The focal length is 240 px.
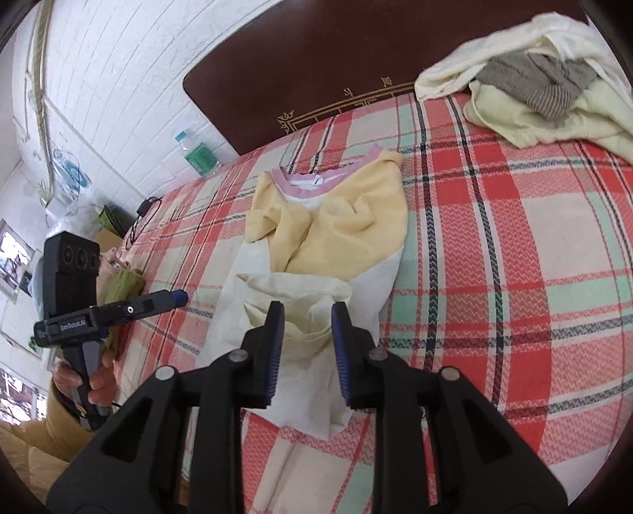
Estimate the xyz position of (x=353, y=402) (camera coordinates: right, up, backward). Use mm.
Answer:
(14, -45, -61)

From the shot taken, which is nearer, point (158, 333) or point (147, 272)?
point (158, 333)

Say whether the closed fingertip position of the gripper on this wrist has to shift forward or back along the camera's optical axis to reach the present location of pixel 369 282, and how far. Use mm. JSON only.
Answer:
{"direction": "forward", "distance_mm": 44}

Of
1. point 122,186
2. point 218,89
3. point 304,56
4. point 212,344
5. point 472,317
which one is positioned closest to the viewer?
point 472,317

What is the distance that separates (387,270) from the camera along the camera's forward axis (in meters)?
0.175

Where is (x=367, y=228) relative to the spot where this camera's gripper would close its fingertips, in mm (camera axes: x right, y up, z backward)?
(49, 54, -71)

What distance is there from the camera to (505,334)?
0.368 feet

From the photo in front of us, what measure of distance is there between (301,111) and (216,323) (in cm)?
40.3

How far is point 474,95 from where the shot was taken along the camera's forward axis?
7.62 inches

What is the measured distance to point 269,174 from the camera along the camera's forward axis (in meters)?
0.326

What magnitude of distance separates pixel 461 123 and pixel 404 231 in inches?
6.84

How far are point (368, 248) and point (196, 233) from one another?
0.355 metres

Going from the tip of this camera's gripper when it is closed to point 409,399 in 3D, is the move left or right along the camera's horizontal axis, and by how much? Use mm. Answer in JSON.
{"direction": "right", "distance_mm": 26}

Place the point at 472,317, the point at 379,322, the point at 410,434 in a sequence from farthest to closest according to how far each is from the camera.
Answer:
1. the point at 379,322
2. the point at 472,317
3. the point at 410,434

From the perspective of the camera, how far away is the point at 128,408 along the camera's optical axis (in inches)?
1.65

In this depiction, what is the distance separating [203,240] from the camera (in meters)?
0.394

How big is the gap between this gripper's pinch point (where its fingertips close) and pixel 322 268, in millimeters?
75

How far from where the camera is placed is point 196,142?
56.5cm

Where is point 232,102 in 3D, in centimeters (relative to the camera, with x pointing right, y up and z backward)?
(-15.9, 31.2, -43.6)

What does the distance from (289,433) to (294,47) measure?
511 millimetres

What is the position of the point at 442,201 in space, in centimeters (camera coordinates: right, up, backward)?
(12.2, 4.2, -19.4)

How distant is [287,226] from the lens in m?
0.216

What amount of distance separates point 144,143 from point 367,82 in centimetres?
68.7

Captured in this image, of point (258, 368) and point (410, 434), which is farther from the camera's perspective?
point (258, 368)

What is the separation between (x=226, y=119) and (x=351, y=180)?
40.8cm

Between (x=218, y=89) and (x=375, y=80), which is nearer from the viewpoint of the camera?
(x=375, y=80)

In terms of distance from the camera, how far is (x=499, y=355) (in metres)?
0.108
